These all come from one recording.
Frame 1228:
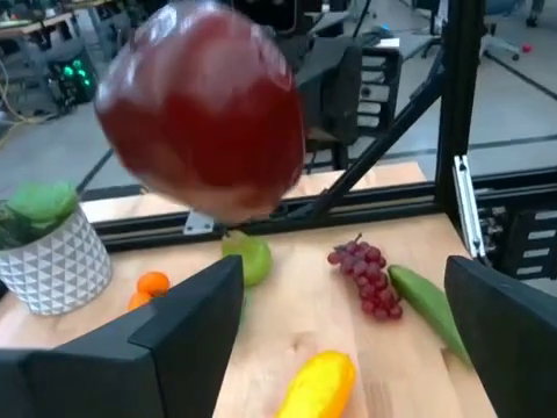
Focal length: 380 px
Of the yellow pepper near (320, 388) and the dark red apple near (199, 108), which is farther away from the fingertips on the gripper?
yellow pepper

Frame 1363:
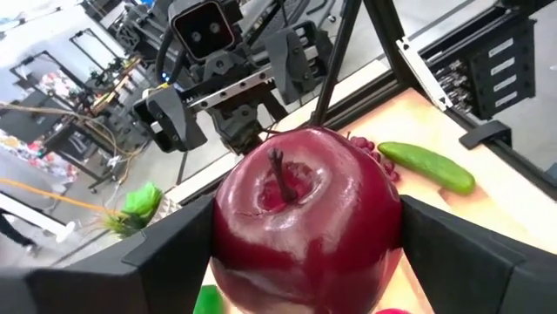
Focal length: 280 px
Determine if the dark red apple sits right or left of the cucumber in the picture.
left

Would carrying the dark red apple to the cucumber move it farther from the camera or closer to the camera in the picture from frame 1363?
farther

